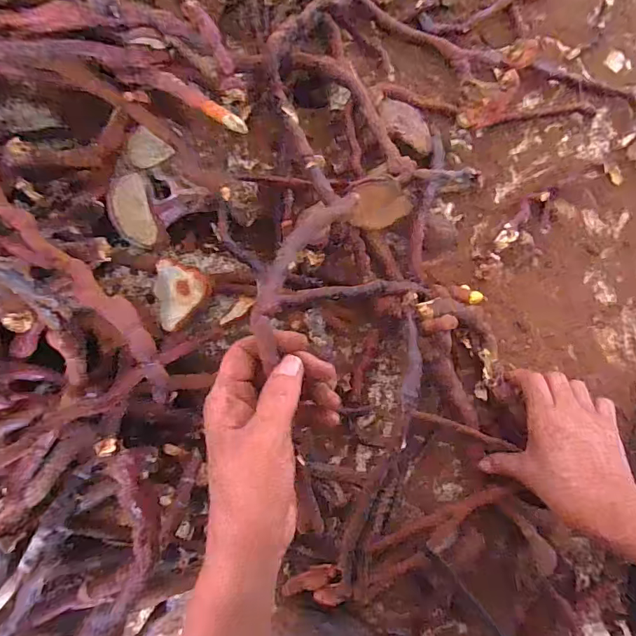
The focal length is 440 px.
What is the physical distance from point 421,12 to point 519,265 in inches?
10.86

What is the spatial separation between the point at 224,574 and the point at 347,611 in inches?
8.65

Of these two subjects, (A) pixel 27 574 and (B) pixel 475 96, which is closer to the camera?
(A) pixel 27 574

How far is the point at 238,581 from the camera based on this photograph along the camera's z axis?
224 millimetres

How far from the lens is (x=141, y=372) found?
1.113 ft

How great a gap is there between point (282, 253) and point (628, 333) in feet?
1.252

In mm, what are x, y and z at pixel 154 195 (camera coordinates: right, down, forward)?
(-147, -110, 396)

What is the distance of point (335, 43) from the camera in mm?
435

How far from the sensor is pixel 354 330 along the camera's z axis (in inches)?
16.13

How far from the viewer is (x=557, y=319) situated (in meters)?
0.448

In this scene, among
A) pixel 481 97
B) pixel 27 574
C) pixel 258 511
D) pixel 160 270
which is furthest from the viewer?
pixel 481 97

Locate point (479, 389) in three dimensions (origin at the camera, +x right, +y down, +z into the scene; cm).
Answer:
(14.9, 6.6, 40.6)

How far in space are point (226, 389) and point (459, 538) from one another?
0.290m

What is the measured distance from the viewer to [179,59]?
0.351 metres

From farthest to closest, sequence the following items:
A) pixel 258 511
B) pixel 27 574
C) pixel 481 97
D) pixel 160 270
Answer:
pixel 481 97, pixel 160 270, pixel 27 574, pixel 258 511

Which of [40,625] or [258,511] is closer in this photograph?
[258,511]

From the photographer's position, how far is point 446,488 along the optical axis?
42.1 cm

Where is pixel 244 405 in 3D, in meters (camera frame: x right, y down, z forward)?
(-0.042, 0.050, 0.252)

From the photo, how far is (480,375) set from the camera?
15.90 inches

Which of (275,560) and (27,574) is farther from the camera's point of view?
(27,574)

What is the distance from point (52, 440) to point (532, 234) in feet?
1.511

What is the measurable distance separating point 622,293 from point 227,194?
410 mm

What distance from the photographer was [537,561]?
15.71 inches
